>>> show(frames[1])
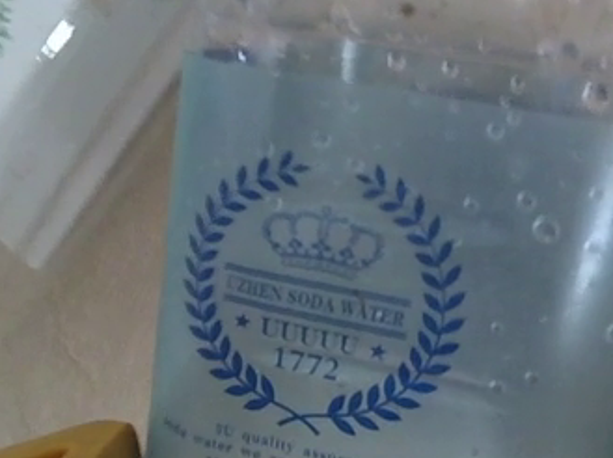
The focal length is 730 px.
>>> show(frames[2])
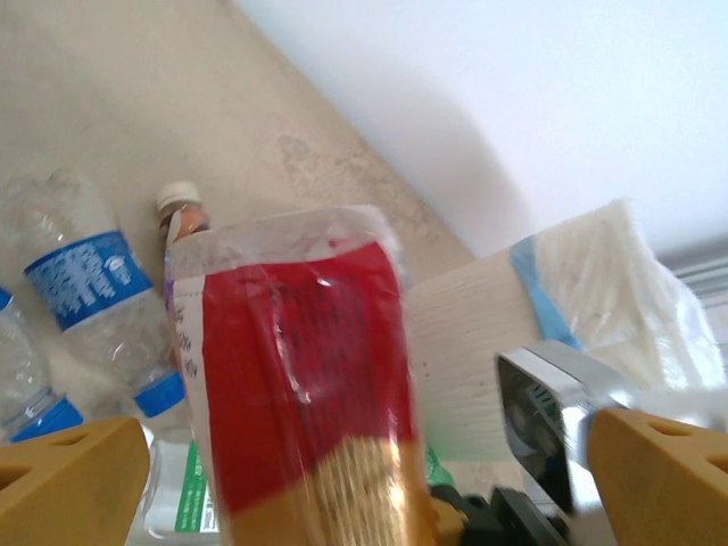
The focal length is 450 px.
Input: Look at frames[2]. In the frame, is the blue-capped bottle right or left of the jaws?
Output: left
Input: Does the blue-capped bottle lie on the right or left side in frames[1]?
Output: right
